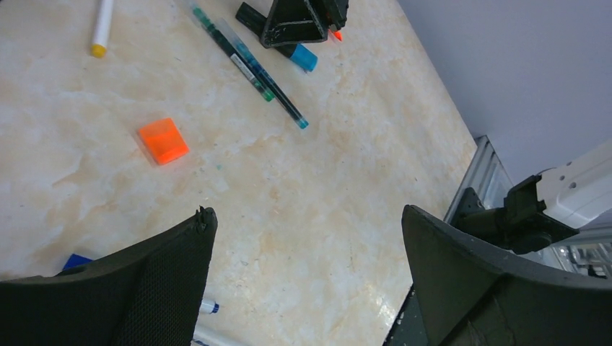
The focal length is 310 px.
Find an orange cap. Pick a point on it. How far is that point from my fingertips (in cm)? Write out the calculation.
Where the fingertips would meet: at (311, 213), depth ≈ 14.9 cm
Orange cap: at (160, 135), depth ≈ 23.8 cm
Ahead = object depth - fingertip depth = 23.8 - 14.9 = 8.9 cm
Right of the fingertips ≈ -11.5 cm
Down from the fingertips ≈ -4.8 cm
Distance = sqrt(ahead^2 + right^2 + down^2) = sqrt(8.9^2 + (-11.5)^2 + (-4.8)^2) = 15.3 cm
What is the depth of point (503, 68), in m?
0.642
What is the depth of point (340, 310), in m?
0.319
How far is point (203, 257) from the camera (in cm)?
13.0
